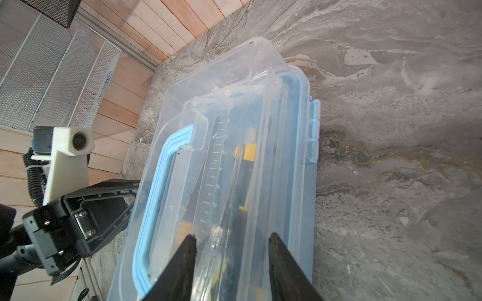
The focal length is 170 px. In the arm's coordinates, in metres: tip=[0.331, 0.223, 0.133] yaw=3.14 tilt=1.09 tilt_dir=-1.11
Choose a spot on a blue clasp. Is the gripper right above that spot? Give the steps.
Blue clasp: at (314, 130)
Spot straight below the gripper: (250, 242)
Error right in the image ≈ 0.047 m
Error up in the image ≈ 0.074 m
Image right, in the arm's axes = (cos(yaw), sin(yaw)) = (cos(3.14), sin(3.14)) = (-1.000, 0.002)
Image up, in the arm's axes = (-sin(yaw), cos(yaw)) = (-0.002, -1.000)
Move = error right · image right + error up · image up = 0.047 · (-1.000, 0.002) + 0.074 · (-0.002, -1.000) = (-0.047, -0.074) m
Goal = tip + move = (0.331, 0.223) + (-0.047, -0.074) = (0.284, 0.149) m
Length of the move = √((-0.047)² + (-0.074)²) = 0.088 m
Lined up (within 0.02 m)? 0.088 ≥ 0.02, so no
